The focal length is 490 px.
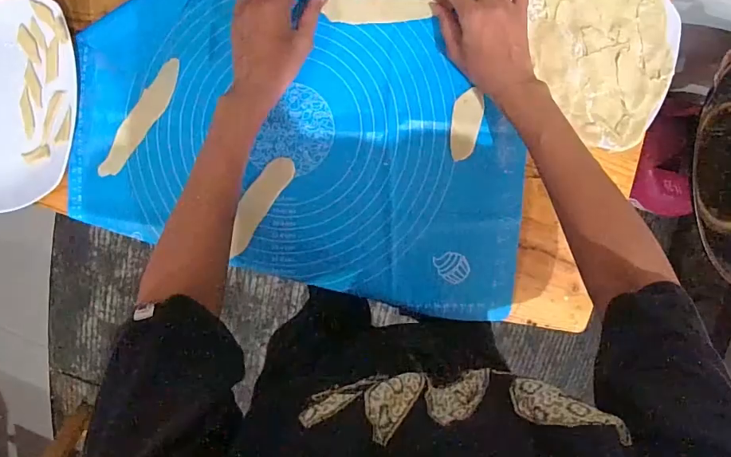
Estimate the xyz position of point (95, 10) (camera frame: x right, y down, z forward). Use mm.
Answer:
(-290, -220, 419)

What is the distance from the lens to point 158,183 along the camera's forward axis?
466 mm

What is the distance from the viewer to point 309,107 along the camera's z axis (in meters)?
0.471

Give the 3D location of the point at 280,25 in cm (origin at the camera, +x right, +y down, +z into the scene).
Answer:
(-7.8, -17.7, 40.2)

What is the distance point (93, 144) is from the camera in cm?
45.1

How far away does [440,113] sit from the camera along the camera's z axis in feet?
1.598

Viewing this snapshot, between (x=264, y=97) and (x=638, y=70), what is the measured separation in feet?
1.367

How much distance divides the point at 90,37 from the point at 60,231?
3.365 feet

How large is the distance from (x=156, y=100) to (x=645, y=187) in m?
0.994

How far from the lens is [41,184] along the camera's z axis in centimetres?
43.7

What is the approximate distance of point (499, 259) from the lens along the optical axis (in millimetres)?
524

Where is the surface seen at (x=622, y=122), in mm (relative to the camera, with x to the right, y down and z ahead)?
(287, -119, 487)

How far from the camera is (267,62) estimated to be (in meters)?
0.403

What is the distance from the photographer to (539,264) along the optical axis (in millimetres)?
534

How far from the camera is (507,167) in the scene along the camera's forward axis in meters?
0.505
